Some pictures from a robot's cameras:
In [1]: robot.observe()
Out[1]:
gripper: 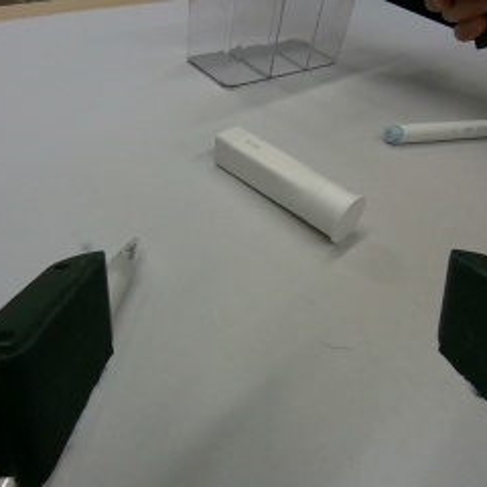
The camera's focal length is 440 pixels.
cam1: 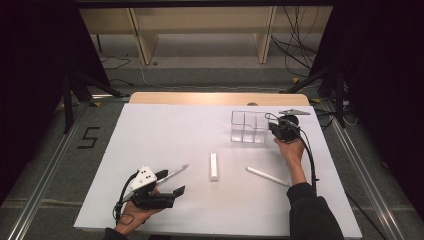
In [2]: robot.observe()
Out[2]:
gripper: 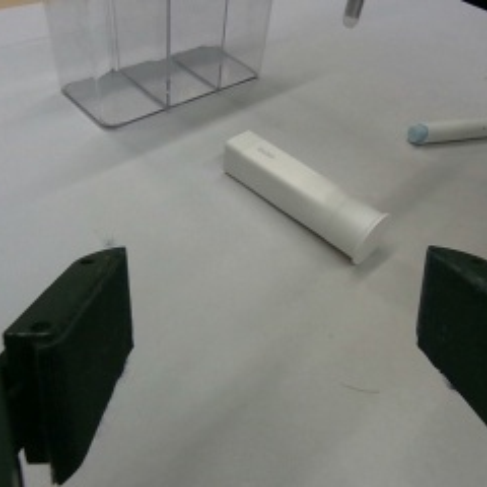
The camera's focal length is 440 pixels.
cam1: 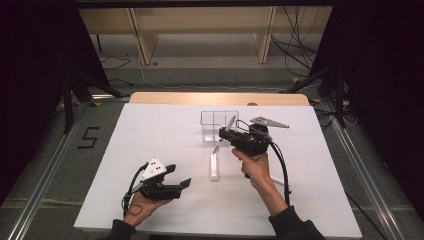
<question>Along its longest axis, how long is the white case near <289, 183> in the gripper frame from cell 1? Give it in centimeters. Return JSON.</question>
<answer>{"estimate_cm": 9.2}</answer>
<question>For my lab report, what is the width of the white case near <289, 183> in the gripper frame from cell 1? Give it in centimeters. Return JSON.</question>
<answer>{"estimate_cm": 2.4}</answer>
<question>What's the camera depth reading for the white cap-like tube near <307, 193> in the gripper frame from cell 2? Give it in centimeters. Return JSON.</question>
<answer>{"estimate_cm": 20.6}</answer>
